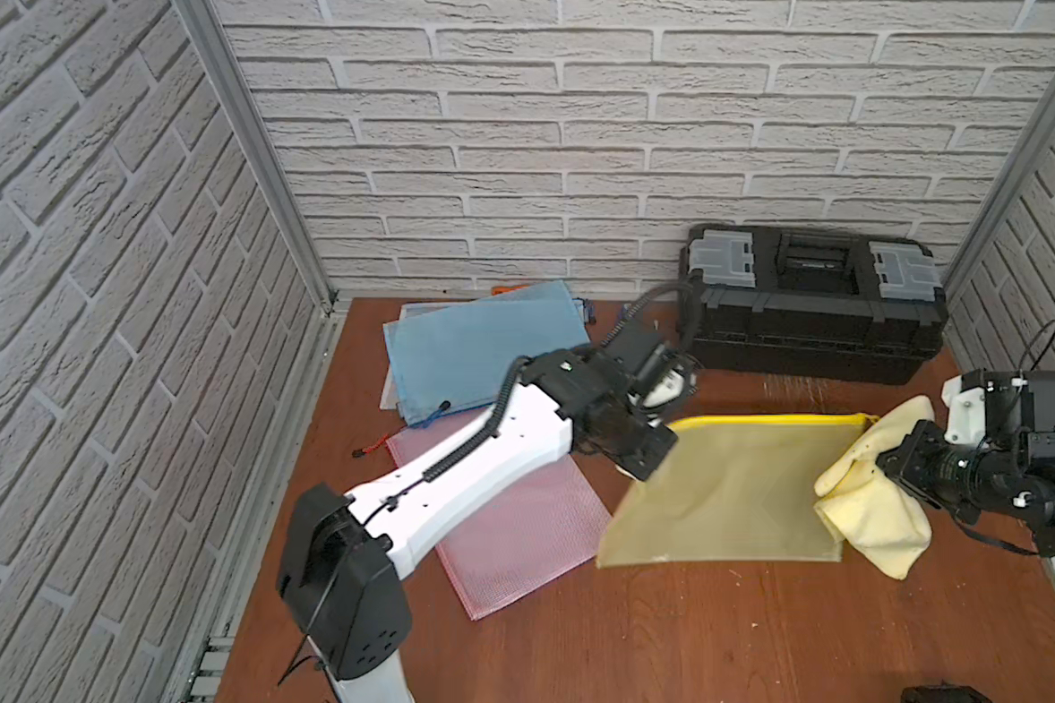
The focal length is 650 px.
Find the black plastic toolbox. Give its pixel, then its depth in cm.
(825, 304), 99.0 cm
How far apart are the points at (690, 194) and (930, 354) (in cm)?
46.5
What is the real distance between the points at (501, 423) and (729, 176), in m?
0.711
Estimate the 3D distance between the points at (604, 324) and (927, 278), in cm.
54.9
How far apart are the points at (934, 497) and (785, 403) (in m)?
0.451
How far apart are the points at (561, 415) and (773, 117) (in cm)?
68.6
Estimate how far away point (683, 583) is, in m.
0.894
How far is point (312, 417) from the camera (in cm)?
106.5
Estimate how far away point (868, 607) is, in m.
0.870
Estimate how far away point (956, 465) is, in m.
0.597
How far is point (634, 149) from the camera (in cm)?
103.5
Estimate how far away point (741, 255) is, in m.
1.055
